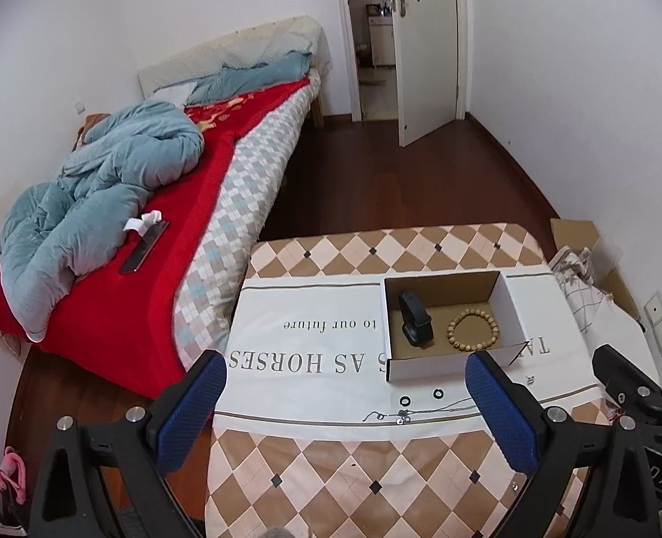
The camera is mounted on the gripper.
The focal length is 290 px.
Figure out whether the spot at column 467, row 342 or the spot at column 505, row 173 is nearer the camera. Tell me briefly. The spot at column 467, row 342, by the look of it.
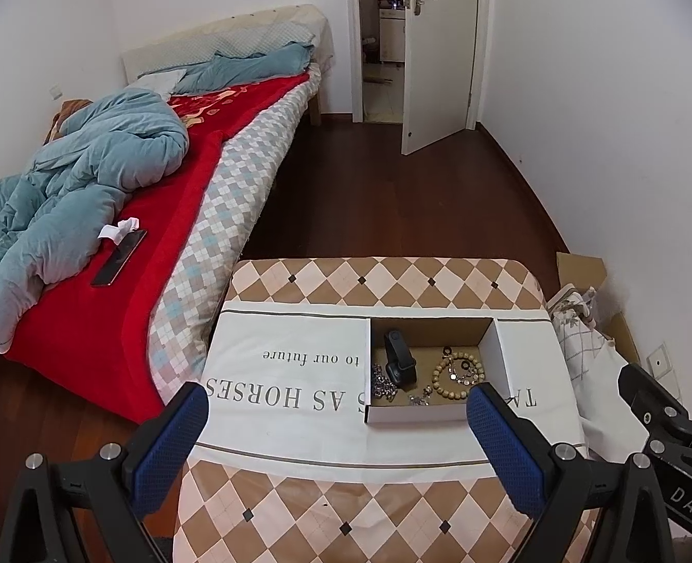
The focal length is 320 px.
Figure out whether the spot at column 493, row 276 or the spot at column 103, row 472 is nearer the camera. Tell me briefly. The spot at column 103, row 472, by the look of it.
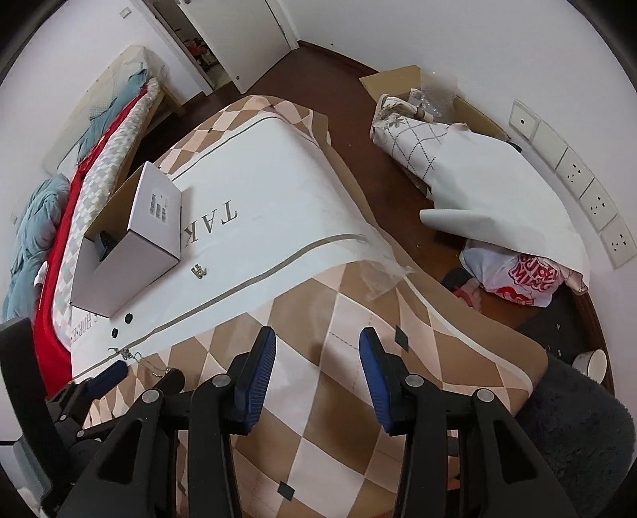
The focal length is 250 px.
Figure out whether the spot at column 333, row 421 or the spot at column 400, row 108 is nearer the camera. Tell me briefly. The spot at column 333, row 421, by the look of it.
